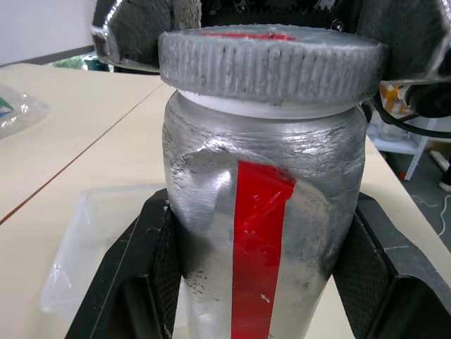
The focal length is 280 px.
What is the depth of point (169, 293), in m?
0.072
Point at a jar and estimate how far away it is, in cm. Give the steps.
Location: (262, 232)
Edges: (166, 182), (360, 182)
Apparent size = 360 − 166 = 194 px
True size ≈ 4.6 cm
Depth = focal length × true size / apparent size = 280 × 4.6 / 194 = 6.6 cm
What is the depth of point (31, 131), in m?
0.361
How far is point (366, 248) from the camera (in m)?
0.064
